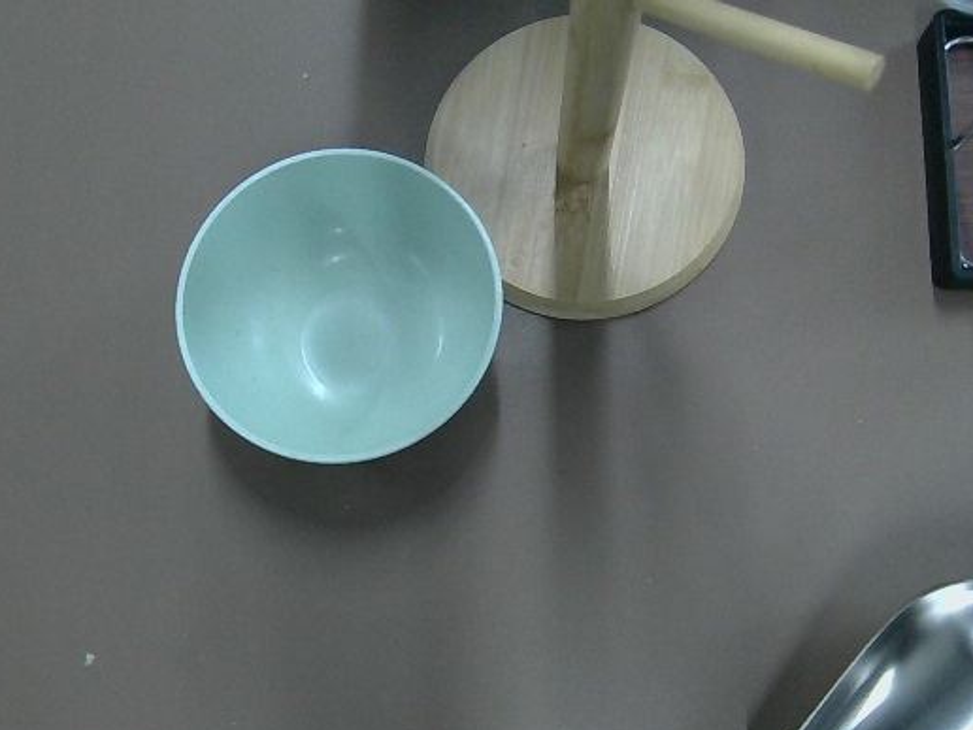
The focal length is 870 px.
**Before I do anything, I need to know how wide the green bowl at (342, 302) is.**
~13.3 cm

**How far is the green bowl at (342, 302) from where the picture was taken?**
~40.4 cm

